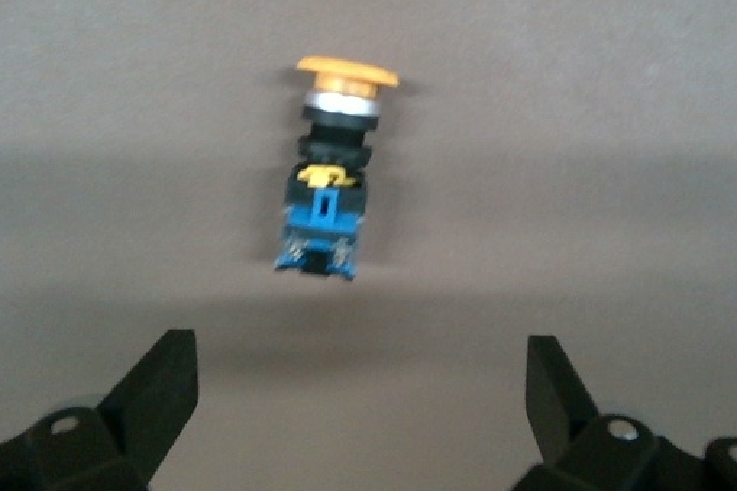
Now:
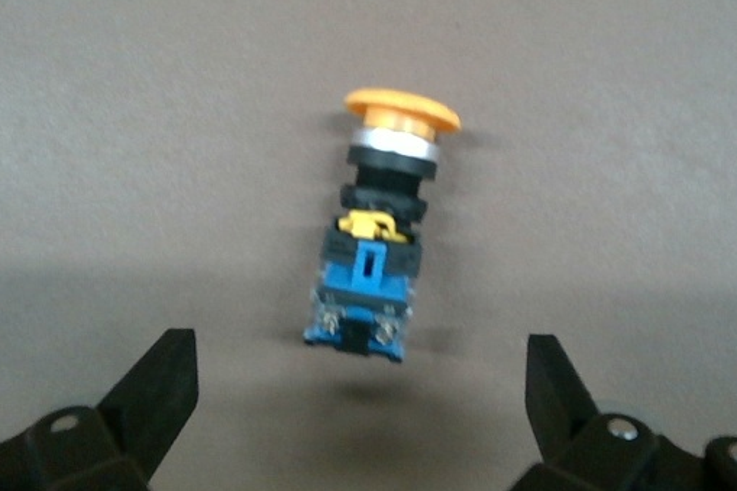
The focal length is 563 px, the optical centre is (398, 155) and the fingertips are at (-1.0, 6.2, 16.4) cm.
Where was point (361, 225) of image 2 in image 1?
[317, 177]
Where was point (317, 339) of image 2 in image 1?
[284, 265]
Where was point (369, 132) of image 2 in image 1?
[320, 95]
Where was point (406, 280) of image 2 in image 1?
[355, 216]
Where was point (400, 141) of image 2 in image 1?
[346, 103]
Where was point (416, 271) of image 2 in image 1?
[363, 208]
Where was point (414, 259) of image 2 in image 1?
[362, 200]
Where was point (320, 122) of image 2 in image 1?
[275, 76]
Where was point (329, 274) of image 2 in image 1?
[292, 214]
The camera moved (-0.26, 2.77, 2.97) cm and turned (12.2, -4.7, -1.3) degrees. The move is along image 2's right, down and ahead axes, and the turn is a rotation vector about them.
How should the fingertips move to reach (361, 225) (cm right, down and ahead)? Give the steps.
Match in image 1: (317, 177)
Lens distortion: small
Corrected for the turn = (317, 177) rotated by (-12.2, 4.7, 1.3) degrees = (360, 298)
Parallax in y = 298 − 225 = 73 px
Pixels from centre = 298 − 155 = 143 px
Depth = (focal length × move down − pixels from centre × move ahead) ÷ parallax = (563 × 2.77 − 143 × 2.97) ÷ 73 = (1559.51 − 424.71) ÷ 73 = 1134.8 ÷ 73 = 15.5 cm
Right of the camera = (x − centre x) × depth ÷ focal length = (361 − 398) × 15.5 ÷ 563 = -1.0 cm
Down from the camera = (y − centre y) × depth ÷ focal length = (225 − 155) × 15.5 ÷ 563 = 1.9 cm
From the fingertips = (right, down, depth) − fingertips = (-1.0, 1.9, 15.5) − (-1.0, 6.2, 16.4) = (0.0, -4.3, -0.9) cm
Is that point where the fingertips would close? no
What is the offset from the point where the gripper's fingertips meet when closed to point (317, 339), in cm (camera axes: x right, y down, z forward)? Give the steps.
Match in image 1: (284, 265)
Lens distortion: small
Corrected for the turn = (284, 265) rotated by (-12.2, 4.7, 1.3) degrees = (322, 392)
Parallax in y = 392 − 339 = 53 px
Pixels from centre = 392 − 155 = 237 px
Depth = (focal length × move down − pixels from centre × move ahead) ÷ parallax = (563 × 2.77 − 237 × 2.97) ÷ 53 = (1559.51 − 703.89) ÷ 53 = 855.62 ÷ 53 = 16.1 cm
Right of the camera = (x − centre x) × depth ÷ focal length = (317 − 398) × 16.1 ÷ 563 = -2.3 cm
Down from the camera = (y − centre y) × depth ÷ focal length = (339 − 155) × 16.1 ÷ 563 = 5.3 cm
From the fingertips = (right, down, depth) − fingertips = (-2.3, 5.3, 16.1) − (-1.0, 6.2, 16.4) = (-1.3, -0.9, -0.3) cm
Is that point where the fingertips would close? yes
